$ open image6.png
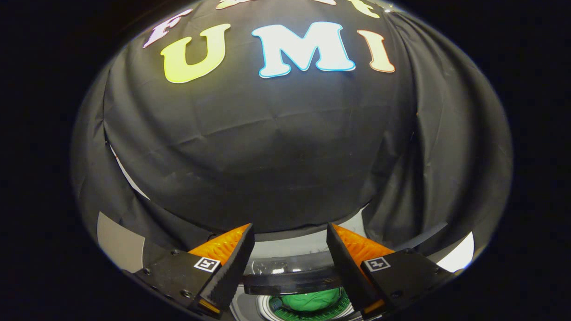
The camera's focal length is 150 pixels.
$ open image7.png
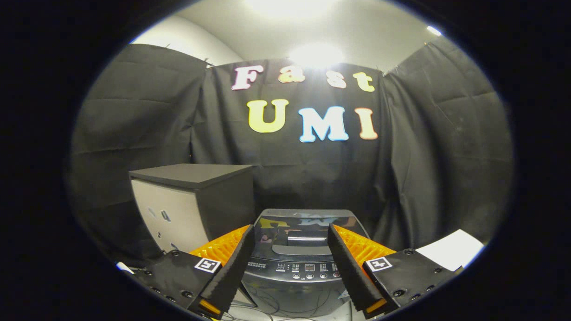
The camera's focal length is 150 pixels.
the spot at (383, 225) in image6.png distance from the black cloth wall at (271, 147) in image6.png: 90.5 cm.
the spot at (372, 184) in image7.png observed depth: 105.4 cm.
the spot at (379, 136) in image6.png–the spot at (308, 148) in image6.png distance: 40.2 cm.
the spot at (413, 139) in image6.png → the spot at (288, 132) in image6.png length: 63.0 cm.
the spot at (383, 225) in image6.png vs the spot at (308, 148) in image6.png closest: The spot at (308, 148) in image6.png.
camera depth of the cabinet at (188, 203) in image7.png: 24.9 cm.
